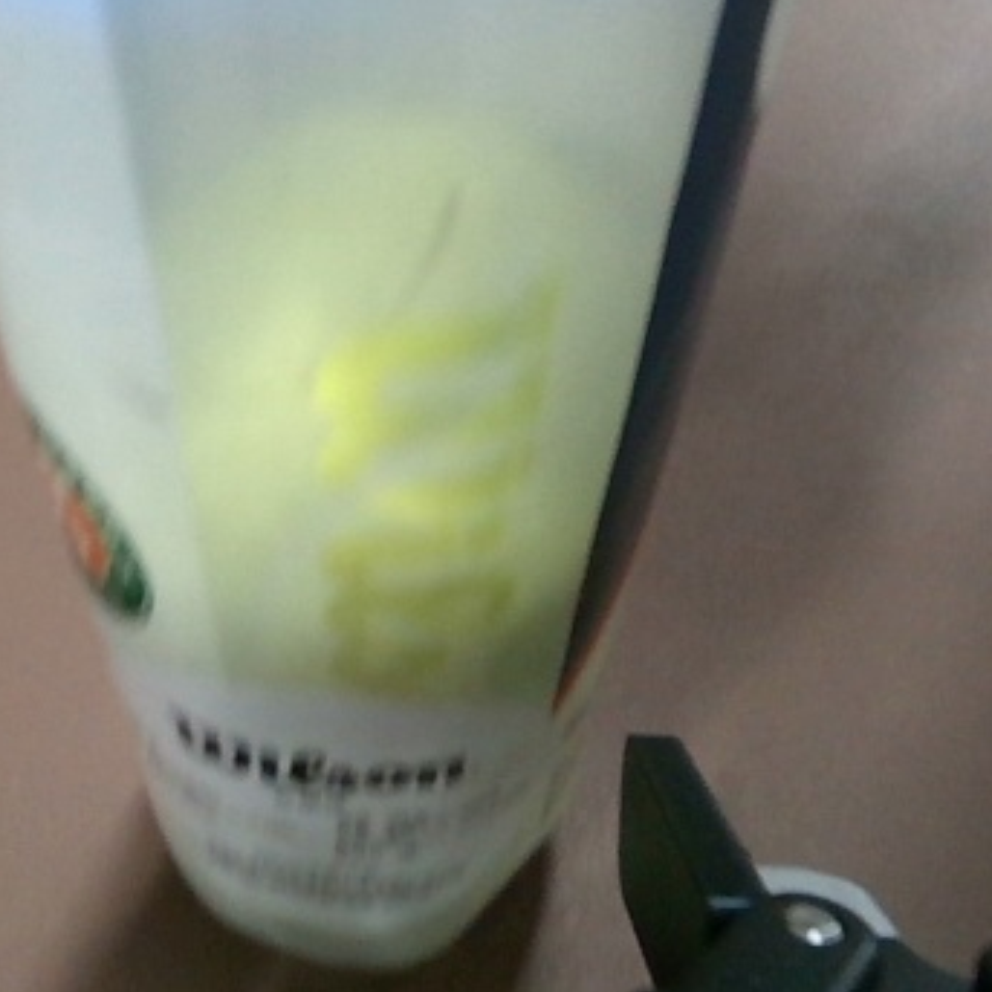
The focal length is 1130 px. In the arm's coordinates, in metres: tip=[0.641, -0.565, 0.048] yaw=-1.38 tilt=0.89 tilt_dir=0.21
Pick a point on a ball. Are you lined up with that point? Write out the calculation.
Ball: pixel (403, 415)
Spot straight below the gripper: (294, 803)
Offset right in the image ≈ 0.017 m
Offset up in the image ≈ -0.008 m (measured in the arm's xy plane; from this camera angle, the point appears above the landing spot)
Image right, in the arm's axes = (cos(yaw), sin(yaw)) = (cos(-1.38), sin(-1.38)) = (0.190, -0.982)
Image up, in the arm's axes = (-sin(yaw), cos(yaw)) = (0.982, 0.190)
Move = offset right × image right + offset up × image up = 0.017 × (0.190, -0.982) + (-0.008) × (0.982, 0.190) = (-0.005, -0.018) m
Goal = tip + move = (0.641, -0.565) + (-0.005, -0.018) = (0.636, -0.583) m
Distance to move = √((-0.005)² + (-0.018)²) = 0.019 m
Lined up (within 0.02 m)? 0.019 < 0.02, so yes
